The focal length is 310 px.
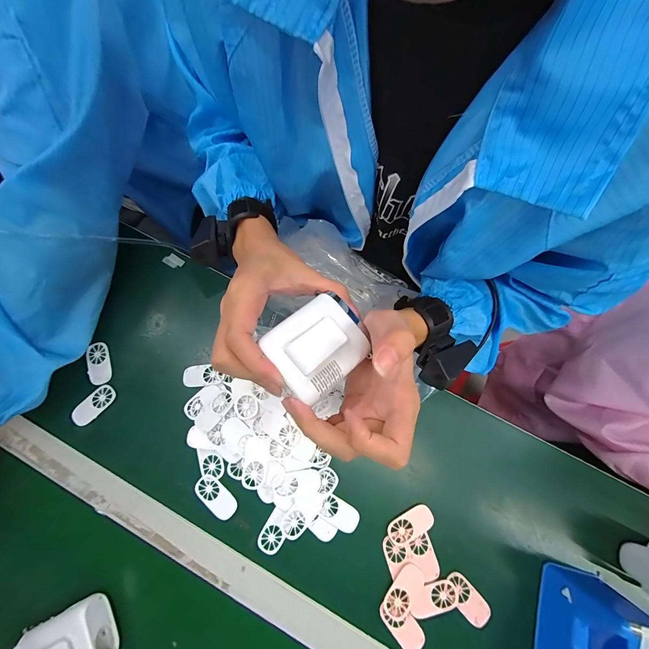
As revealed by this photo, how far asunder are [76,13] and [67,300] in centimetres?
30.1

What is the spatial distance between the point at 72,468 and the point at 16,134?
15.03 inches

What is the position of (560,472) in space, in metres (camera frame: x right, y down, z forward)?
(0.317, 0.199, 0.413)

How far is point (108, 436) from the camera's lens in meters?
0.404

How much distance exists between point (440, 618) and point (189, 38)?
25.33 inches

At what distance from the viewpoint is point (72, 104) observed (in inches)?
12.99

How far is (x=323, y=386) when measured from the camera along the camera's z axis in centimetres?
23.3

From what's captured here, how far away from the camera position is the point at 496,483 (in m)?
0.402

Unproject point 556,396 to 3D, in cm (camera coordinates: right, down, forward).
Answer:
(36.6, 11.3, 48.5)

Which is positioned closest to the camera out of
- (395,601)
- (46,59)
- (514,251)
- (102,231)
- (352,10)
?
(352,10)

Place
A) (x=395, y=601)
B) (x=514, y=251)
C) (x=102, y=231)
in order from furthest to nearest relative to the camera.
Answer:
(x=102, y=231) > (x=395, y=601) > (x=514, y=251)

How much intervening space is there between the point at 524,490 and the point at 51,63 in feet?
2.361

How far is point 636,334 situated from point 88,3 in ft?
2.463

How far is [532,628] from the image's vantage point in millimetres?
354

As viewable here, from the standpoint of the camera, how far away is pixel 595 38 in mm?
143

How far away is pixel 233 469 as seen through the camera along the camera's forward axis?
0.395 metres

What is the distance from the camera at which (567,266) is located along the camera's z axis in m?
0.242

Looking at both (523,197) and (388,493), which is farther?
(388,493)

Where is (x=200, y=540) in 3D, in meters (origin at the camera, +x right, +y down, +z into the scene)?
(-0.149, 0.260, 0.370)

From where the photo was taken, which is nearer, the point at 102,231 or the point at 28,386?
the point at 28,386

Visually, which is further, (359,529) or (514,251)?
(359,529)

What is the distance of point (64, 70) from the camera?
1.040 ft

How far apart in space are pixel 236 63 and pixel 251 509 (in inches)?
17.75
